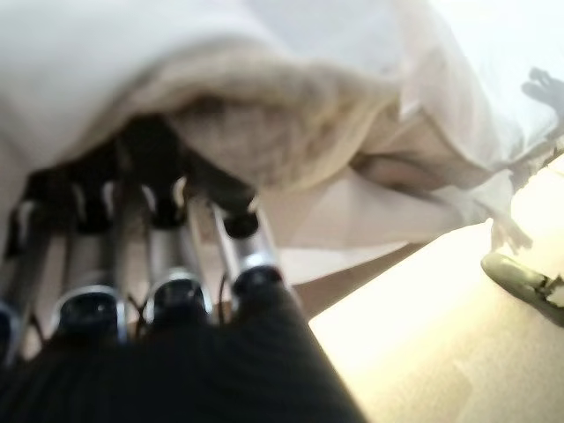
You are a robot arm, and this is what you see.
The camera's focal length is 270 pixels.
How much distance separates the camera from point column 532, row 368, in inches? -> ~20.5in
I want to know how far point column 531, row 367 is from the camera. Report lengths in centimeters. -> ~52.2cm
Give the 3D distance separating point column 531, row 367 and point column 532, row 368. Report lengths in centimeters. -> ~0.2cm
